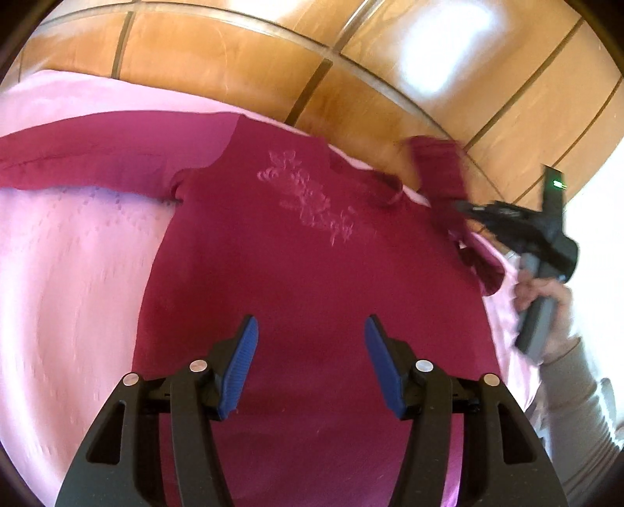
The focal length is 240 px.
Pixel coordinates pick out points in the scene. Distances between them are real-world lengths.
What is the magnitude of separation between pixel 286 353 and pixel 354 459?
74 mm

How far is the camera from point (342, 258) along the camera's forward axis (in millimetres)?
185

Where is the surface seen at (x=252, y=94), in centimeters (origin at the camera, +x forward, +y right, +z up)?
(33.1, -10.2, 28.2)

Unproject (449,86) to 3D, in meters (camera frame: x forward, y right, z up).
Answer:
(0.323, 0.271, 0.341)

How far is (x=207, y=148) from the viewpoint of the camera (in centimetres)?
18.5

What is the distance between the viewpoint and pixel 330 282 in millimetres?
165

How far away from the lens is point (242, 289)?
0.424ft

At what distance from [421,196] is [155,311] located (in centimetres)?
55.9

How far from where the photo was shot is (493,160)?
1.520 feet

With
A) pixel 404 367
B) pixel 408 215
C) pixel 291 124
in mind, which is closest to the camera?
pixel 404 367

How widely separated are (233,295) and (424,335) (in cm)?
15.7

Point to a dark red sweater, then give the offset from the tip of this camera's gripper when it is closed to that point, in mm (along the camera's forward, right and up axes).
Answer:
(296,273), offset (24, -10, 25)

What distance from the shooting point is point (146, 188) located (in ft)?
0.427

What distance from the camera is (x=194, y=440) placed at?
3.9cm

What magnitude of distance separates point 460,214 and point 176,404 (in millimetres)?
359

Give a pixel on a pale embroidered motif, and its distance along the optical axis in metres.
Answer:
[312,203], 0.211 metres

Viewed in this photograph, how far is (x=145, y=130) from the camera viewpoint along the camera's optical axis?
15.9 cm

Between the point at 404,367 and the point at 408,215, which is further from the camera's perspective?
the point at 408,215

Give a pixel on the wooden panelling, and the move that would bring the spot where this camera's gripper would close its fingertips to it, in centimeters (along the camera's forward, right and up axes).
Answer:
(273,70), offset (17.0, -6.4, 34.5)

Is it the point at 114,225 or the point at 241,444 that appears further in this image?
the point at 114,225

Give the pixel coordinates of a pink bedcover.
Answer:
(70,273)
